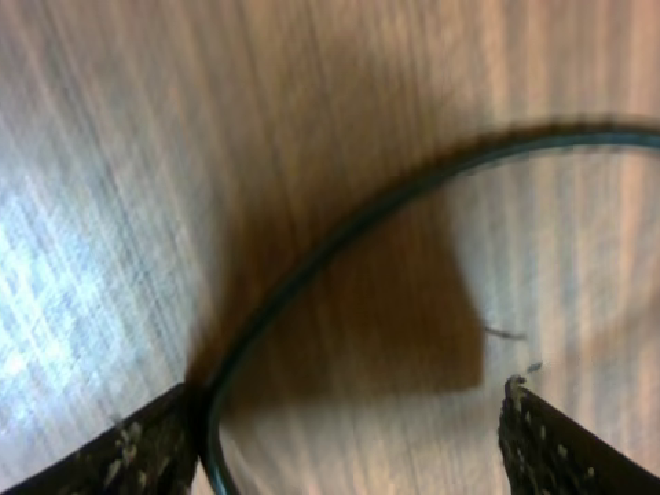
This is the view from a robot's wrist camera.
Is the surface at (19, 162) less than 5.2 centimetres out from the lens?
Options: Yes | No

No

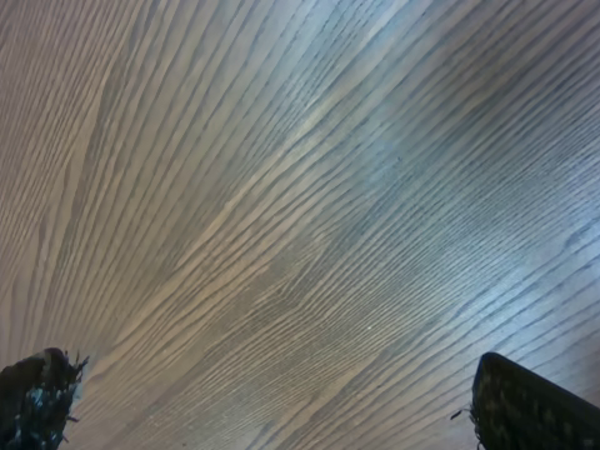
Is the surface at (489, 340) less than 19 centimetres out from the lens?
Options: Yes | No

No

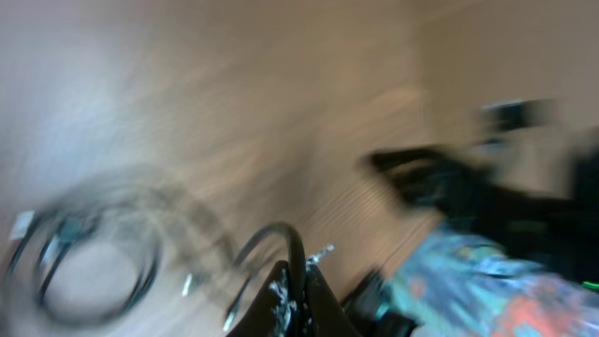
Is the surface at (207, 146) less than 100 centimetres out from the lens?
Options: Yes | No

Yes

